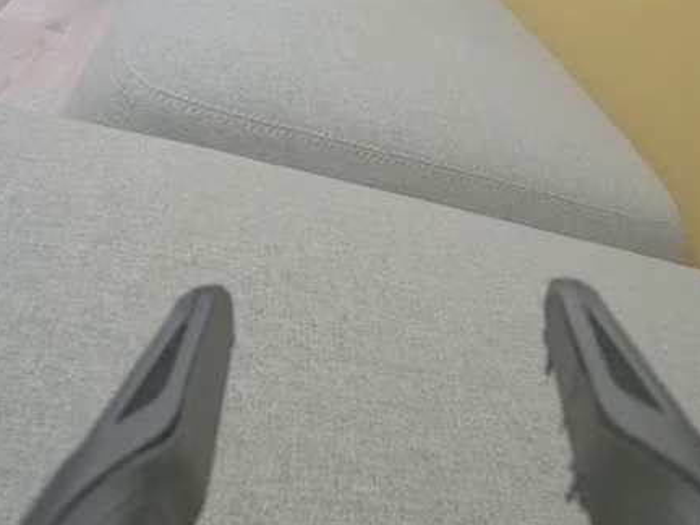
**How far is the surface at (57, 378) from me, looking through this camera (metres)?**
0.261 metres from the camera.

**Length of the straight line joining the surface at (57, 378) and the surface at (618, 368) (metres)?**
It's about 0.214 metres.

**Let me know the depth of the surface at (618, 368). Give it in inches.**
It's about 3.5 inches away.

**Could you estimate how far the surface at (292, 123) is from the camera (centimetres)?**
Roughly 61.8 centimetres from the viewpoint.

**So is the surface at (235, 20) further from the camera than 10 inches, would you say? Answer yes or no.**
yes

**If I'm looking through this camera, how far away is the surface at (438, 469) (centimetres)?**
That's 27.7 centimetres.

